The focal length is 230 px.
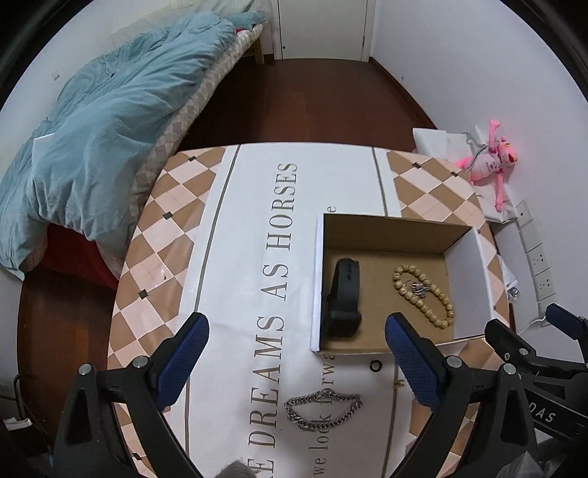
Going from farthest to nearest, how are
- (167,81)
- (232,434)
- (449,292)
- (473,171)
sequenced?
(473,171) > (167,81) > (449,292) > (232,434)

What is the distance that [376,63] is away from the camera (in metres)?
1.501

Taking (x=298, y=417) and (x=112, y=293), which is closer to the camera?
(x=298, y=417)

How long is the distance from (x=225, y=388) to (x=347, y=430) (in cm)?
13.7

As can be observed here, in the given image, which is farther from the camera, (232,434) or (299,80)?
(299,80)

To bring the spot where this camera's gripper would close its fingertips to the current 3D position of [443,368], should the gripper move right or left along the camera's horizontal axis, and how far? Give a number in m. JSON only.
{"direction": "right", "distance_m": 0.055}

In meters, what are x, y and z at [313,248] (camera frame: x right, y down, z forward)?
(0.021, -0.002, 0.265)

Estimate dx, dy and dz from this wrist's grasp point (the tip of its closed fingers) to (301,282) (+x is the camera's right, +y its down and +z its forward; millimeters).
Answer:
(7, 1, 117)

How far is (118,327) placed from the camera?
0.727 ft

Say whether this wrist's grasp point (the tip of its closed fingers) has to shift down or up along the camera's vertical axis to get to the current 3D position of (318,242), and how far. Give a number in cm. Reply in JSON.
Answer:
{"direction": "up", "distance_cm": 4.1}

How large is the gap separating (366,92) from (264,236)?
159.1cm

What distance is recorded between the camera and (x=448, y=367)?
6.1cm

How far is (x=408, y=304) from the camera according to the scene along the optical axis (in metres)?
0.230

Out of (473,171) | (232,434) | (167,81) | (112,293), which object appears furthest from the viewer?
(112,293)

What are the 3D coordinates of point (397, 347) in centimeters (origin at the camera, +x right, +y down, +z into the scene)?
(4.9, 4.7, 9.4)

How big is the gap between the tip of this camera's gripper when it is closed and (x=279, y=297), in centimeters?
11.3

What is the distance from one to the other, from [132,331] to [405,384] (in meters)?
0.333

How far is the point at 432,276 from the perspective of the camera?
241 millimetres

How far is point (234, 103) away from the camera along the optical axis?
47.85 inches

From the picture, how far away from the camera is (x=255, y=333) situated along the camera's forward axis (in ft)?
0.737

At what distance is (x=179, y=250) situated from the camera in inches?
10.54

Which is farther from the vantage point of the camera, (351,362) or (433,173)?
(433,173)

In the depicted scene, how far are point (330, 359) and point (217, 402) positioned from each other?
13.1 cm

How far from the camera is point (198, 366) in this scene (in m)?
0.207

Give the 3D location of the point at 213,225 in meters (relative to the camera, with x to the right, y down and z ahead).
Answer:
(-0.109, -0.032, 0.282)

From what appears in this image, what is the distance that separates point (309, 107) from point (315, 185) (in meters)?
1.140

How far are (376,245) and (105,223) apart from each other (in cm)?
38.8
